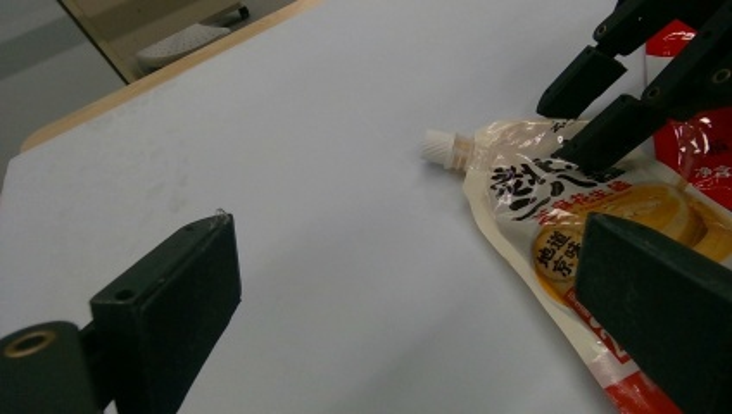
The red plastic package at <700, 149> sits 6.8in from the camera.
